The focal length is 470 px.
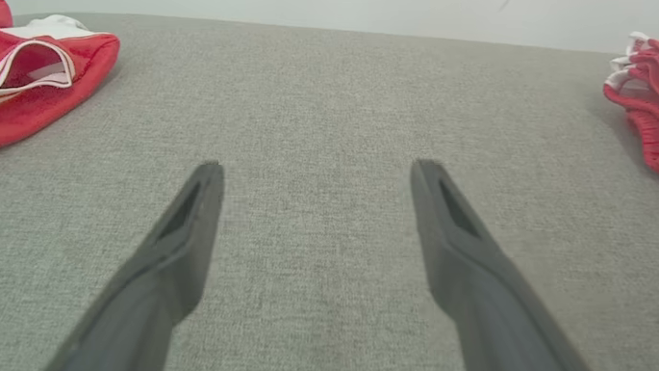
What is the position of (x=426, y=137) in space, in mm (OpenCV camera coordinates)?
(64, -32, 309)

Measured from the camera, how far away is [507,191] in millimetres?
276

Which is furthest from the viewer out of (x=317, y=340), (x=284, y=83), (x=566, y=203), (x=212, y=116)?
(x=284, y=83)

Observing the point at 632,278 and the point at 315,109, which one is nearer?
the point at 632,278

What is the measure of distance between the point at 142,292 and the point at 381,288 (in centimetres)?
15.9

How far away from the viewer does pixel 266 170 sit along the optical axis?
27.3 centimetres

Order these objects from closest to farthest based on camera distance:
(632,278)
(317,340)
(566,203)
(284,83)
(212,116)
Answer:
(317,340)
(632,278)
(566,203)
(212,116)
(284,83)

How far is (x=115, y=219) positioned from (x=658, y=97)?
1.144 ft

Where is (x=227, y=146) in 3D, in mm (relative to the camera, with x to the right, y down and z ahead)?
(-63, -24, 284)

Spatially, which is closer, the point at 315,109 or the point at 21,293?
the point at 21,293

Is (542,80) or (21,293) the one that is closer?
(21,293)

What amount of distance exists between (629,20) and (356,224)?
0.64 meters

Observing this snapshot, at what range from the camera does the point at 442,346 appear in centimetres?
20.4

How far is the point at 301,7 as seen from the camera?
2.106 feet

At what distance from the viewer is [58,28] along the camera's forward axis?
343 mm

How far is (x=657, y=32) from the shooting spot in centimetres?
67.2

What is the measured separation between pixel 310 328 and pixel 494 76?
290 millimetres

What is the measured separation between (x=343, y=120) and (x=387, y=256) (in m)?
0.12

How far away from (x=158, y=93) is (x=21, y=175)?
0.11m

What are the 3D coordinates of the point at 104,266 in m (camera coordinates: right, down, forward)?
(-0.106, 0.038, 0.216)

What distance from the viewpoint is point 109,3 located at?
626 mm

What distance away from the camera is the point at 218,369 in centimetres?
18.8

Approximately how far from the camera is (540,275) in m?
0.23
